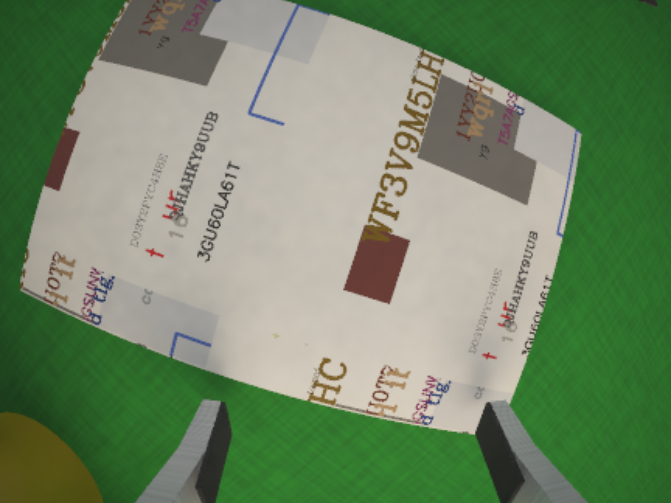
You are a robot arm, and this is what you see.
Range to the book located at (303, 207)? Tell me briefly. -> 11.4cm, roughly.
how far away is the spot at pixel (219, 300) from the camera in this shot
Tell me briefly. -> Approximately 11.1cm.
How far is the book located at (303, 207) away from the spot at pixel (115, 348)? Tell me briefly. -> About 8.3cm.
The spot at pixel (115, 348) and the spot at pixel (609, 159): which is further from the camera? Answer in a sentence. -> The spot at pixel (609, 159) is the farther one.
